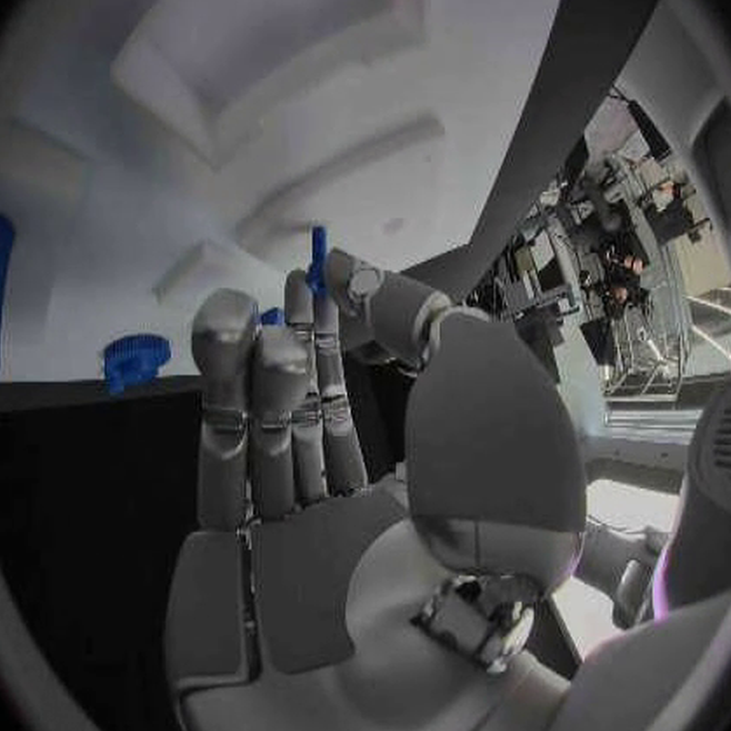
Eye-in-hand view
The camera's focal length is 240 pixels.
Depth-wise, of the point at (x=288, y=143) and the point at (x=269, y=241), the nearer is the point at (x=288, y=143).
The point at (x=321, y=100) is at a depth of 2 inches.
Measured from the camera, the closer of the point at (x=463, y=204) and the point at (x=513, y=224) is the point at (x=463, y=204).
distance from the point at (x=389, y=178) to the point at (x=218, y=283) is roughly 5 inches
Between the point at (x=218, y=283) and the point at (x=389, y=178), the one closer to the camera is the point at (x=389, y=178).
